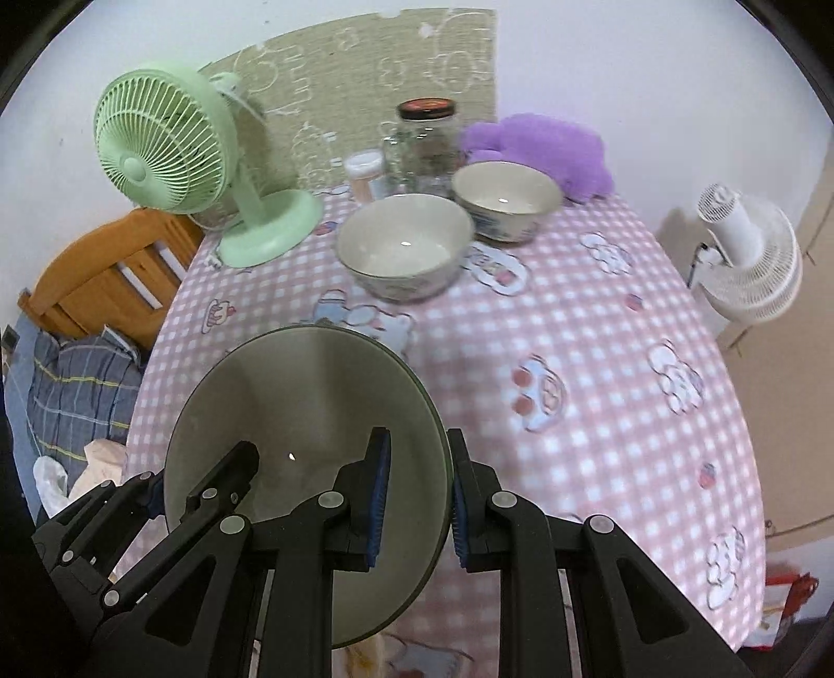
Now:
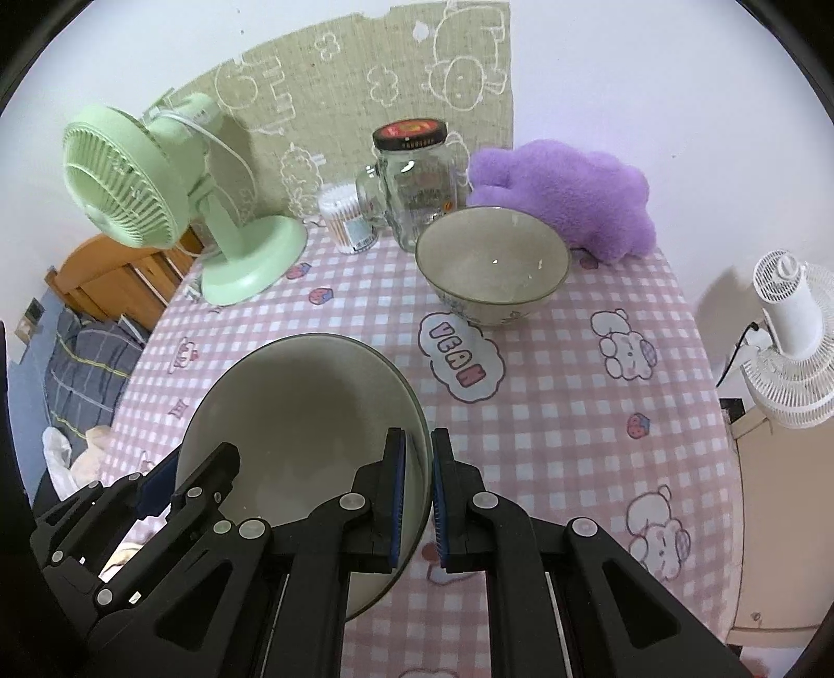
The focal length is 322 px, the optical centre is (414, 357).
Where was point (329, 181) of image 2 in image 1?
[338, 155]
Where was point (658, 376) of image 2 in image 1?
[638, 271]
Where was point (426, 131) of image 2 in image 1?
[442, 105]
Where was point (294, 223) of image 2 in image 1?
[308, 193]
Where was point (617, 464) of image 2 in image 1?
[628, 327]
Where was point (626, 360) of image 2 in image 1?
[611, 261]
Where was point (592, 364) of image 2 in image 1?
[588, 266]
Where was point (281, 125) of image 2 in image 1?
[297, 106]
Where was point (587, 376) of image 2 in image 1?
[587, 273]
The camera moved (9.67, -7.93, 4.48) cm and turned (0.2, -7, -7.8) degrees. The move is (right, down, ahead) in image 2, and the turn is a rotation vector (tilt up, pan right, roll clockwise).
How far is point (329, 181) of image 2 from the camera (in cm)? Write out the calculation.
Same point in image 1: (338, 155)
Lens distortion: too large to triangulate
Estimated depth ≈ 38.9 cm
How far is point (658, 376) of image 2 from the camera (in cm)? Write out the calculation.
Same point in image 1: (638, 271)
Lens distortion: too large to triangulate
Estimated depth ≈ 23.0 cm
